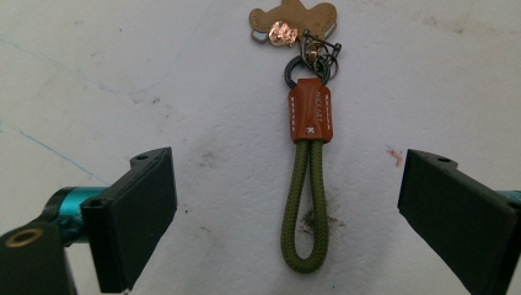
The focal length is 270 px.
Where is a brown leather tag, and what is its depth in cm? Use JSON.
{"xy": [310, 95], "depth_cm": 14.9}
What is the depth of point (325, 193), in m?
0.14
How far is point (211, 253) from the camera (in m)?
0.15
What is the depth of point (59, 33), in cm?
20.2
